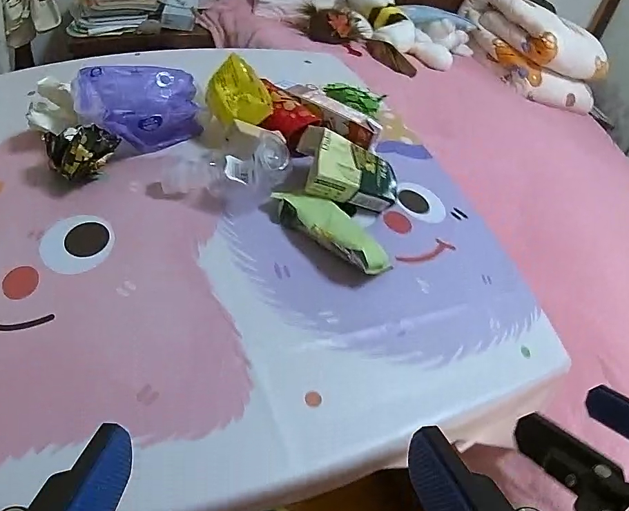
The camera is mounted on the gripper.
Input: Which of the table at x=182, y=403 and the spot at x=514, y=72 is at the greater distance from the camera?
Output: The spot at x=514, y=72
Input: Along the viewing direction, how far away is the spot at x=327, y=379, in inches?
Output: 12.7in
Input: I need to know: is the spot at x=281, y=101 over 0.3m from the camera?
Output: Yes
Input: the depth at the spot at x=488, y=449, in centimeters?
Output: 54.5cm
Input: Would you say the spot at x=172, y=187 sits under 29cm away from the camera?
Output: No
